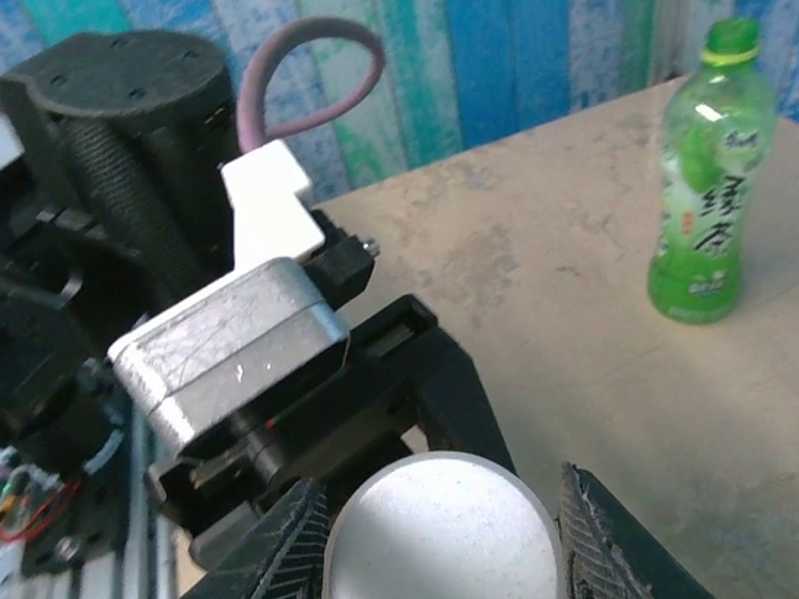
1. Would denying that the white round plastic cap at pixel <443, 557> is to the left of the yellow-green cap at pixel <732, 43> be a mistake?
yes
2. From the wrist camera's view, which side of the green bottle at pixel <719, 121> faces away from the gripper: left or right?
right
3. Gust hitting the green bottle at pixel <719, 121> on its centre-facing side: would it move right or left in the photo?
right
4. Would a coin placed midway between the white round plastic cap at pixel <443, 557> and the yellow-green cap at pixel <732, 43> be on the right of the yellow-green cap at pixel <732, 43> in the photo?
no
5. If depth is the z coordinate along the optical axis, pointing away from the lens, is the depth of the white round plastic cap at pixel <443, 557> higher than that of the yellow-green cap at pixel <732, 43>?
no
